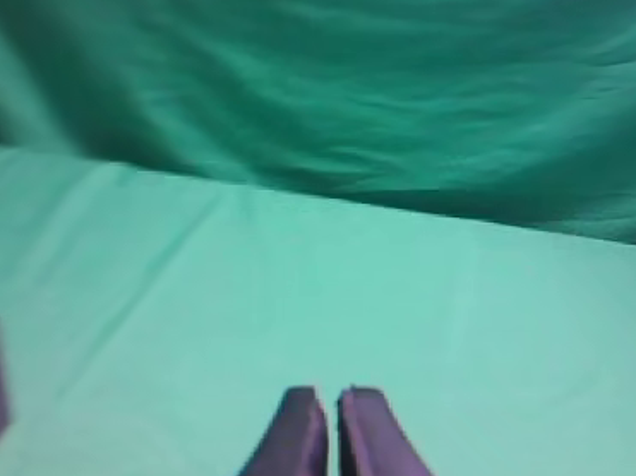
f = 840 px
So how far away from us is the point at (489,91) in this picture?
As far as I can tell, the point at (489,91) is 713 millimetres from the camera.
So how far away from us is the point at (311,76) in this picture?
As far as I can tell, the point at (311,76) is 755 millimetres from the camera.
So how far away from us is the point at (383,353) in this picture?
As far as I can tell, the point at (383,353) is 588 millimetres from the camera.
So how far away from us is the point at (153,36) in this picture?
As far as I can tell, the point at (153,36) is 779 millimetres from the camera.
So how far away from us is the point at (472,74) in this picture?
As far as I can tell, the point at (472,74) is 709 millimetres from the camera.
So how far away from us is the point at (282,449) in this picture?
As far as I can tell, the point at (282,449) is 96 millimetres from the camera.
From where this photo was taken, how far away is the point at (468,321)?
Seen from the camera, the point at (468,321) lies at a depth of 620 millimetres.
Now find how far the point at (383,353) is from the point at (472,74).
Going straight from the point at (472,74) to the point at (383,353) covers 266 millimetres.
